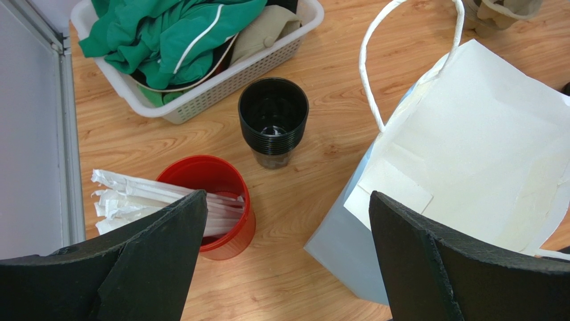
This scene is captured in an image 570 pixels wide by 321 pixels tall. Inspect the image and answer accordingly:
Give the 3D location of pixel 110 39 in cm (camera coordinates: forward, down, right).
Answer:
(39.7, -17.2, -24.8)

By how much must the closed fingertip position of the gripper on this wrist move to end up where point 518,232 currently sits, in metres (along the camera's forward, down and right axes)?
(0.083, 0.037, 0.187)

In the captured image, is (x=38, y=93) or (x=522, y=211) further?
(x=38, y=93)

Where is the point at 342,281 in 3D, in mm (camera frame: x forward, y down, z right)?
(416, 171, 77)

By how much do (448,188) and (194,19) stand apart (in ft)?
1.441

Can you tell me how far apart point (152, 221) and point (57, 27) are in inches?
28.30

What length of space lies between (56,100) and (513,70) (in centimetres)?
72.7

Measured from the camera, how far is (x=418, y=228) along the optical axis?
0.309ft

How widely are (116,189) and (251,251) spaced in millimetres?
239

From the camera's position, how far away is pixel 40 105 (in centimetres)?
51.9

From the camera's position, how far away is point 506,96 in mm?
276

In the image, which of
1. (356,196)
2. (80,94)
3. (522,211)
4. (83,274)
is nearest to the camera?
(83,274)

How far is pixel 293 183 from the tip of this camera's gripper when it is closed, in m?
0.334

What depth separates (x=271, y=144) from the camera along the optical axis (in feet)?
1.215

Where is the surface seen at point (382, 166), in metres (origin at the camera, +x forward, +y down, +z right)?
(0.499, 0.006, 0.162)

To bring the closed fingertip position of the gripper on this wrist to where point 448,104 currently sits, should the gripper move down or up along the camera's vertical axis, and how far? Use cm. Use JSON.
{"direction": "up", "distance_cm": 8.6}

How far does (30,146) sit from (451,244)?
60.9 cm

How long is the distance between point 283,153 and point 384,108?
9.95 inches

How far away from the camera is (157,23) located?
0.397 metres

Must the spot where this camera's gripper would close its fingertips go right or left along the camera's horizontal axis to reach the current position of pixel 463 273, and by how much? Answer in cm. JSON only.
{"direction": "right", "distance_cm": 4.3}

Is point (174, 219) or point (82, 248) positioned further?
point (174, 219)

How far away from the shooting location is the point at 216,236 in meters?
0.378

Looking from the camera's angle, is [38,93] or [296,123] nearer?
[296,123]

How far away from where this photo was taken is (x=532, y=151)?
0.280 meters

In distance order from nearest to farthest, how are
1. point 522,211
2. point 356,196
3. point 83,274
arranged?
point 83,274 → point 522,211 → point 356,196

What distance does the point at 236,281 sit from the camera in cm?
42.3

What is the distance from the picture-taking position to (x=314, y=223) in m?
0.460
